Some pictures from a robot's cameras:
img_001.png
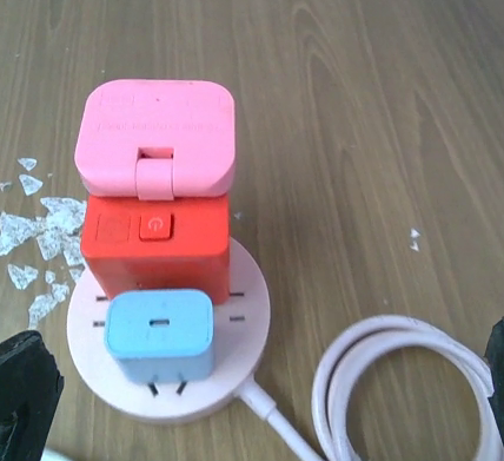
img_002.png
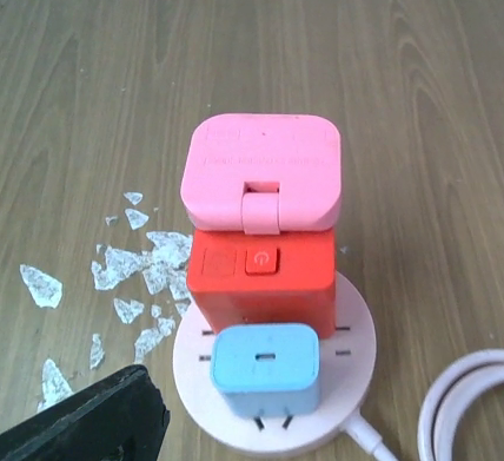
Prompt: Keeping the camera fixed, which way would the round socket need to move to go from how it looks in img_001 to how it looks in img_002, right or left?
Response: right

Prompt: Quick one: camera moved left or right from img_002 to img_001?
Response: right

